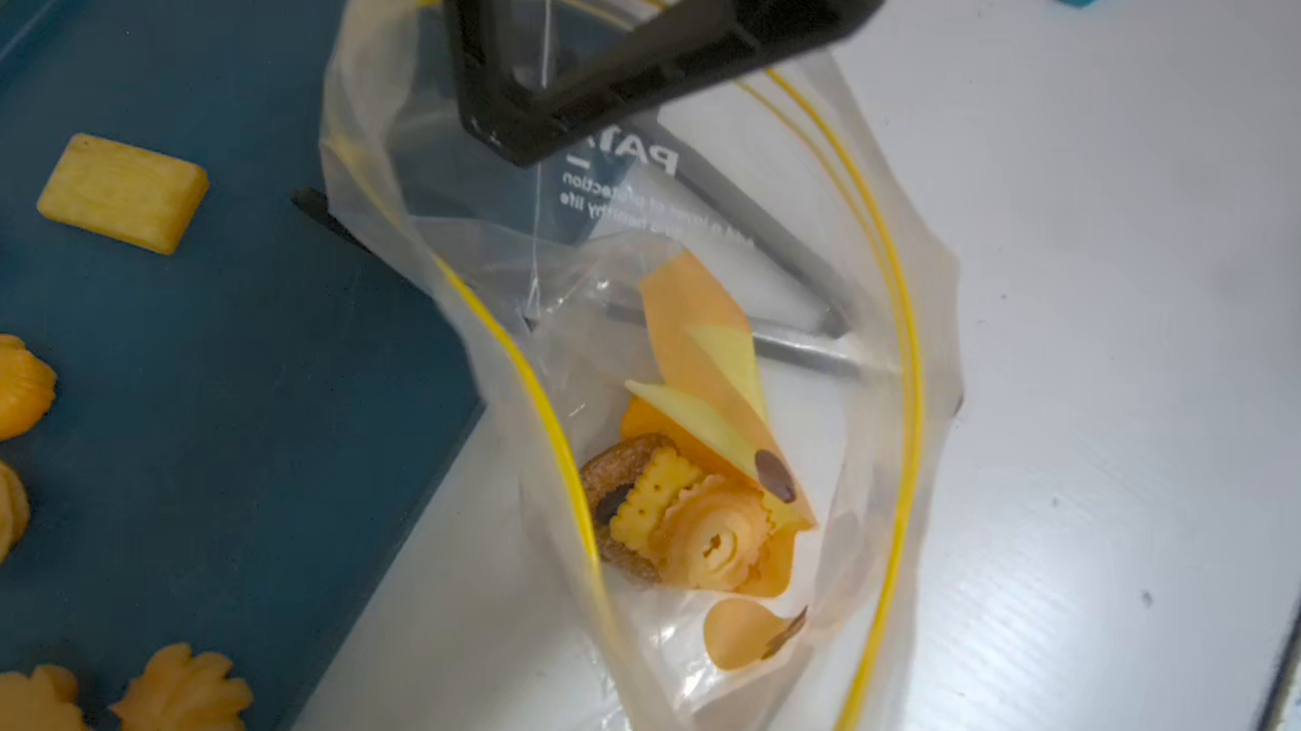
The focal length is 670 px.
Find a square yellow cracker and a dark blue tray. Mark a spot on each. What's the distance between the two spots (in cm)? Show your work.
Square yellow cracker: at (123, 192), depth ≈ 25.6 cm
Dark blue tray: at (231, 463), depth ≈ 24.1 cm
Offset across the image ≈ 10.9 cm
Depth offset = 25.6 - 24.1 = 1.5 cm
Distance = √(offset across the image² + depth offset²) = √(10.9² + 1.5²) = 11.0 cm
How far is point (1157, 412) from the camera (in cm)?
25.8
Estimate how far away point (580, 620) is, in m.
0.235
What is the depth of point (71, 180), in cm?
25.7
